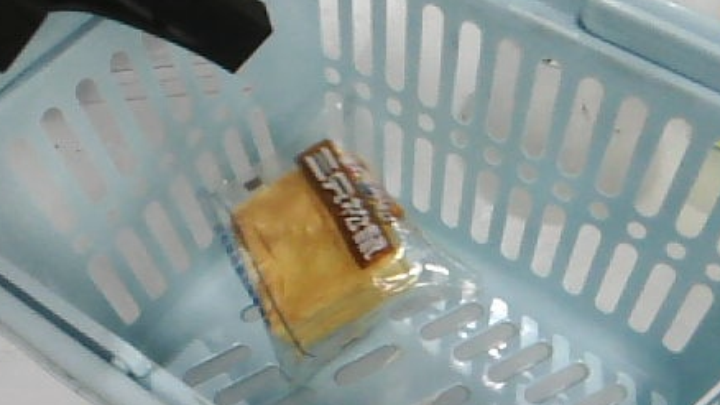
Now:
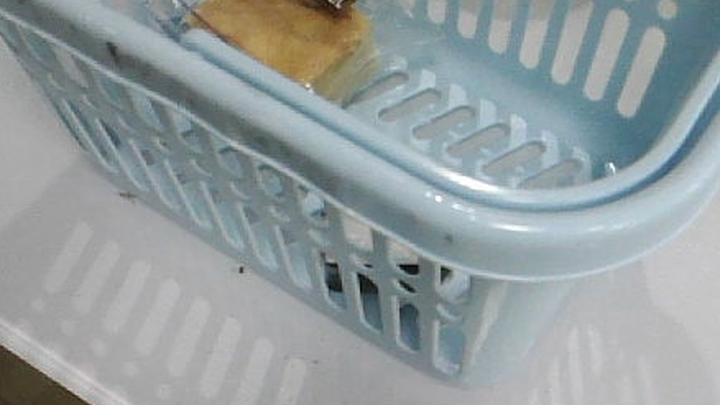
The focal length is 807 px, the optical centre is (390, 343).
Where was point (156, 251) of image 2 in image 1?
out of view
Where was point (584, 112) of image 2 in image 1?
[629, 339]
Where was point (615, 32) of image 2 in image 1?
[661, 281]
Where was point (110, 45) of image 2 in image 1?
out of view
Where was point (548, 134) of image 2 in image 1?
[591, 356]
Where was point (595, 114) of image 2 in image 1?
[641, 343]
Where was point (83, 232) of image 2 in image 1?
out of view
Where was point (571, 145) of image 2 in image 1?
[615, 369]
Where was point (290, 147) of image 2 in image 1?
out of view
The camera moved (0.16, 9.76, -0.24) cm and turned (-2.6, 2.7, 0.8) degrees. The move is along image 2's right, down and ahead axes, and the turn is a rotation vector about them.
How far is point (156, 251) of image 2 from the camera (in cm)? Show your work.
In image 1: out of view, so can't triangulate
Depth ≈ 41.0 cm
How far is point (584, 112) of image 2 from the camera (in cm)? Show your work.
In image 1: (629, 339)
Lens distortion: small
Without the rotation = (629, 339) rotated by (2.6, -2.7, -0.8) degrees = (588, 300)
Disparity in y = 300 - 112 = 188 px
Pixels from centre = 300 - 343 = -43 px
Depth = (focal length · move down - pixels from centre · move ahead) / disparity = (807 · 9.76 - (-43) · (-0.24)) / 188 = (7876.32 - 10.32) / 188 = 7866 / 188 = 41.8 cm
